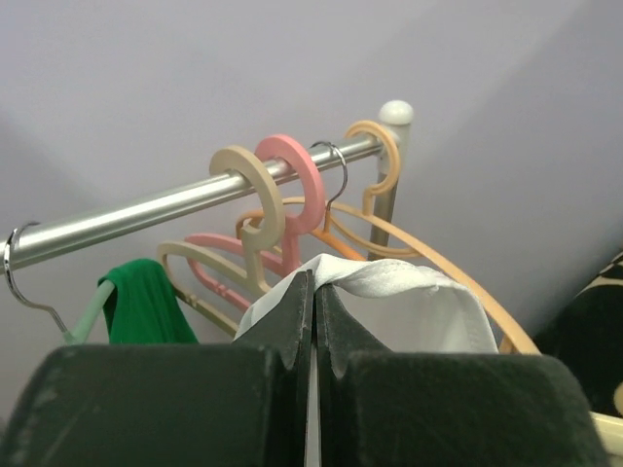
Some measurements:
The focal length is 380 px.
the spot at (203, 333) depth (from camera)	63 cm
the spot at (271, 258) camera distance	34 cm
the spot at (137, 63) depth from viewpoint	43 cm
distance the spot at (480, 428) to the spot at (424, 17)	52 cm
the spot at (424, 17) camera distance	45 cm
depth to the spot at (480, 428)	3 cm
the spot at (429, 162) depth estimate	55 cm
